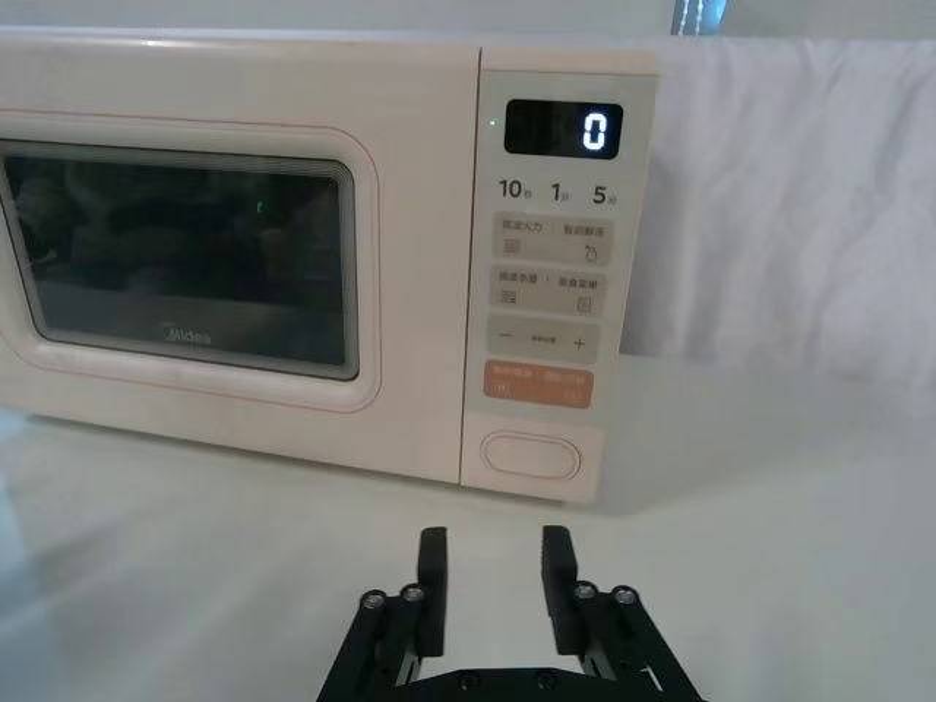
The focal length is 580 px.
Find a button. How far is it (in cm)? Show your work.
Location: (521, 454)
Edges: (481, 447), (579, 462)
Span in the image = sqrt((579 - 481)**2 + (462 - 447)**2) = 99 px
Physical span ~ 5.7 cm
Depth = focal length * physical span / span in the image = 580 * 5.7 / 99 = 33.4 cm
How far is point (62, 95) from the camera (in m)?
0.302
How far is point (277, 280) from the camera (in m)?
0.331
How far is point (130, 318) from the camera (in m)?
0.360
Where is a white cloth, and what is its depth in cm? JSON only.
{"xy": [787, 244], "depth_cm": 59.9}
